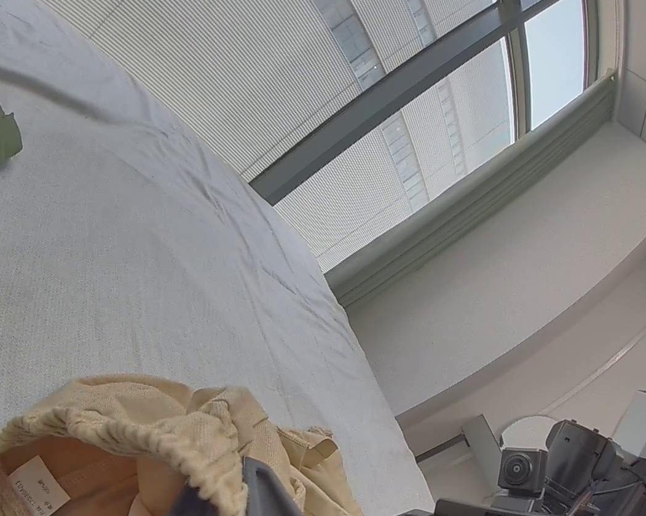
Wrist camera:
Which object has the greater depth, pixel (394, 253) or pixel (254, 202)?

Pixel (394, 253)

What is the Euclidean distance between pixel (450, 179) and pixel (386, 115), in cm?

74.7 cm

Please report the distance between the lens and pixel (212, 259). Answer in cm.

47.3 cm

Say which is nearer to the lens: pixel (7, 364) or pixel (386, 115).

Pixel (7, 364)

